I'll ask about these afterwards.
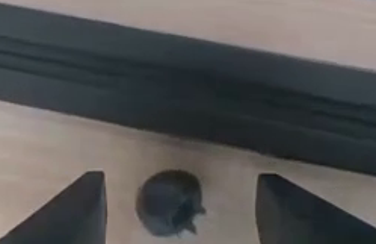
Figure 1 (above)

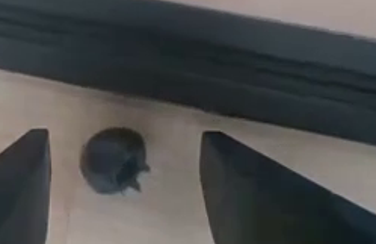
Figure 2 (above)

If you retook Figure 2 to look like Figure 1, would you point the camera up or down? up
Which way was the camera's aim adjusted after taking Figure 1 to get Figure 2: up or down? down
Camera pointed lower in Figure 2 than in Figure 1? yes
